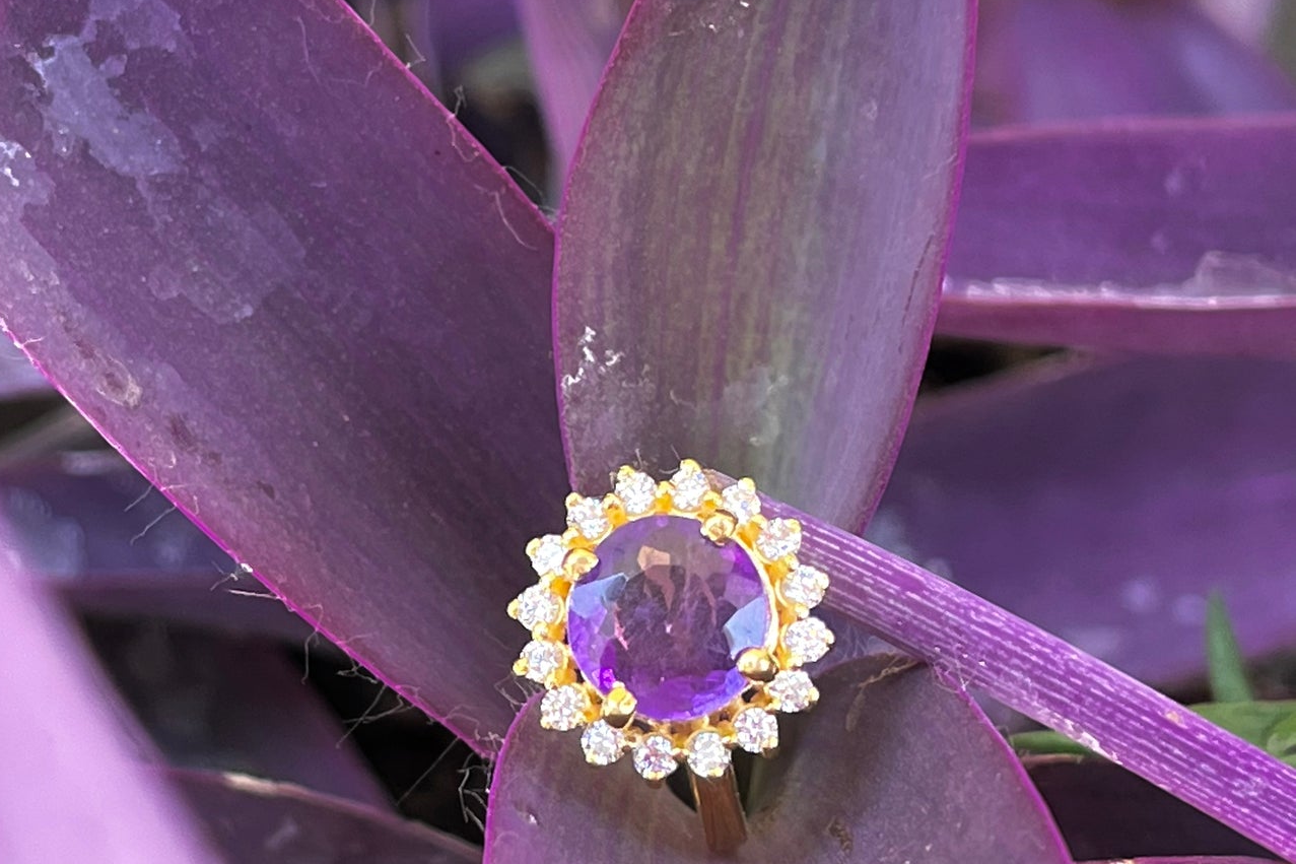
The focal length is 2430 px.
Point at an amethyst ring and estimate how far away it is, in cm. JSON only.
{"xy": [673, 628], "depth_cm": 10.6}
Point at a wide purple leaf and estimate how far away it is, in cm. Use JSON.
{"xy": [264, 259], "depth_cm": 10.8}
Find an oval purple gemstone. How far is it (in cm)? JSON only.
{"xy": [669, 617], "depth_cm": 10.6}
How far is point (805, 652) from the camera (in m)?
0.105
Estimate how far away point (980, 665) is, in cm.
9.9
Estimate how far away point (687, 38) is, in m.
0.109
